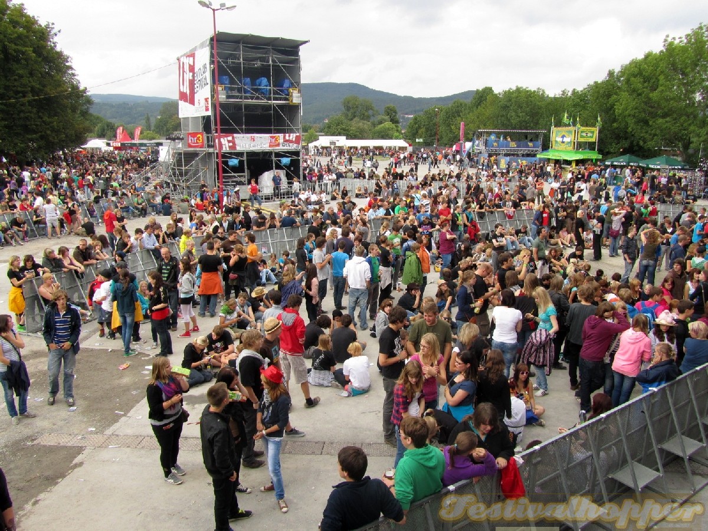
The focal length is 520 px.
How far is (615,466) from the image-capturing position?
17.4 feet

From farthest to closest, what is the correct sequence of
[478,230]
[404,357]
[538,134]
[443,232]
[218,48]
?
1. [538,134]
2. [218,48]
3. [478,230]
4. [443,232]
5. [404,357]

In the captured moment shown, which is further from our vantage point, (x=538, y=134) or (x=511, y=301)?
(x=538, y=134)

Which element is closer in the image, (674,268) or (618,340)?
(618,340)

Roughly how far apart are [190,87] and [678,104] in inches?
1298

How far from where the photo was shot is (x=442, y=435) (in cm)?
545

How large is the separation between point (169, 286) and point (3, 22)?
35.3m

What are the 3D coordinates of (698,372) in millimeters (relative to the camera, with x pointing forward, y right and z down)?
(5988, 3944, 1227)

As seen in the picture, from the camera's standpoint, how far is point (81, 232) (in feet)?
64.6

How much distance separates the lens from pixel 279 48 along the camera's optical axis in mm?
31219

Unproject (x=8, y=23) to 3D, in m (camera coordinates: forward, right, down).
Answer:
(34.69, -22.92, -16.03)

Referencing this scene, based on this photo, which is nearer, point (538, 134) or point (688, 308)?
point (688, 308)

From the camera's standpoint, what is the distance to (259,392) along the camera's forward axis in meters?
5.80

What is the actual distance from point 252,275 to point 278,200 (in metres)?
19.3

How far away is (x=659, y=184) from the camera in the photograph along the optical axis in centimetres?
2819

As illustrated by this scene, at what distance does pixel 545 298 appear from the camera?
288 inches

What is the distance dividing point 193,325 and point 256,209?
11601mm

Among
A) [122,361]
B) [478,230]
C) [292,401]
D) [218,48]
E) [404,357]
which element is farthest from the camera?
[218,48]

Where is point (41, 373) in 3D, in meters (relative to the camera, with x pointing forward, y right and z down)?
(8.57, -5.13, 1.77)

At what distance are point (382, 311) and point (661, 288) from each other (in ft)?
14.5

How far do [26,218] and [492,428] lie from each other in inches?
798

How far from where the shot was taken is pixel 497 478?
4.18 meters

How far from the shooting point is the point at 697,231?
13477 millimetres
